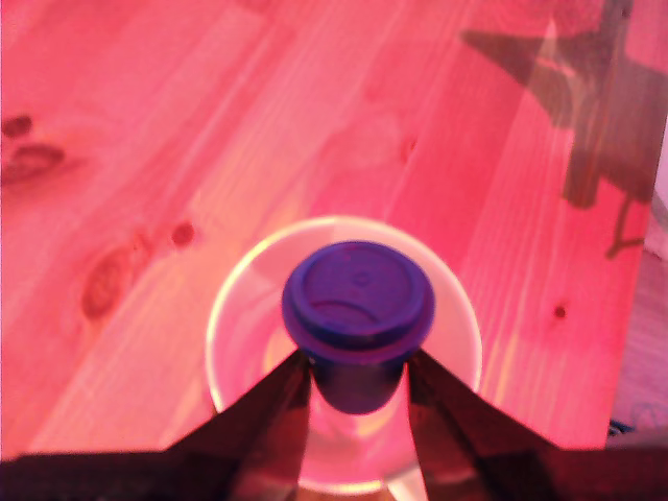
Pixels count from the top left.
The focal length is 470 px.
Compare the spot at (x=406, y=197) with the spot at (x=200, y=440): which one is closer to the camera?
spot at (x=200, y=440)

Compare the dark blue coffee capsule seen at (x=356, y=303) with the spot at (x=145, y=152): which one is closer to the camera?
dark blue coffee capsule seen at (x=356, y=303)

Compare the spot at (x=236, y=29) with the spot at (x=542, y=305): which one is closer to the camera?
spot at (x=542, y=305)

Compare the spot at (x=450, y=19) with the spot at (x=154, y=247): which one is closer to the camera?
spot at (x=154, y=247)

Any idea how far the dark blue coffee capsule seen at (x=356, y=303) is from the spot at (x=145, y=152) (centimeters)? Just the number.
19.0

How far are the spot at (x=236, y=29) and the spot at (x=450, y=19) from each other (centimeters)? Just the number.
13.4

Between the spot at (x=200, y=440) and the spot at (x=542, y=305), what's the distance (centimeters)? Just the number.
19.4

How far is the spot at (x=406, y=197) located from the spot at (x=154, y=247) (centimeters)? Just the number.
12.8

